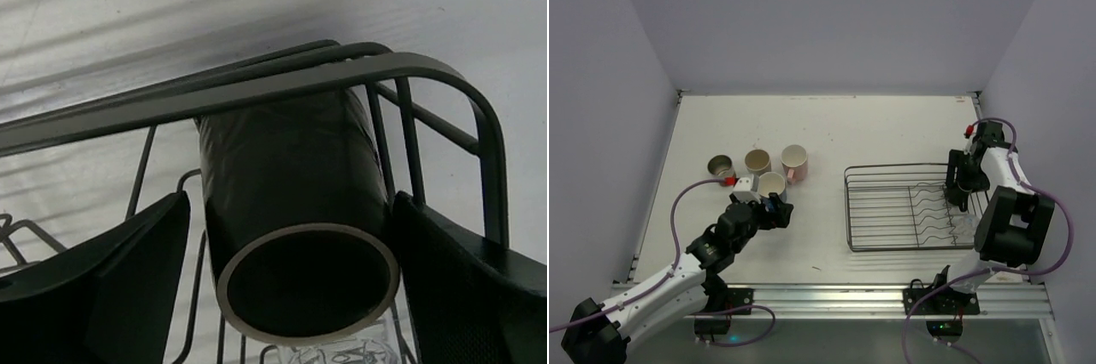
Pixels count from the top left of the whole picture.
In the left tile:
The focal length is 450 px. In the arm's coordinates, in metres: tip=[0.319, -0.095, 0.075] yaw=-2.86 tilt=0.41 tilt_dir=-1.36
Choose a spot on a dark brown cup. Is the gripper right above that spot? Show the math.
Dark brown cup: at (299, 193)
Going straight down, the gripper lands at: (286, 184)
Offset right in the image ≈ 0.003 m
Offset up in the image ≈ 0.020 m
Image right, in the arm's axes = (cos(yaw), sin(yaw)) = (cos(-2.86), sin(-2.86)) = (-0.961, -0.278)
Image up, in the arm's axes = (-sin(yaw), cos(yaw)) = (0.278, -0.961)
Move = offset right × image right + offset up × image up = 0.003 × (-0.961, -0.278) + 0.020 × (0.278, -0.961) = (0.003, -0.020) m
Target = tip + move = (0.319, -0.095) + (0.003, -0.020) = (0.322, -0.115) m
Length of the move = √(0.003² + (-0.020)²) = 0.02022 m
Lined up (within 0.02 m)? 0.02022 ≥ 0.02, so no
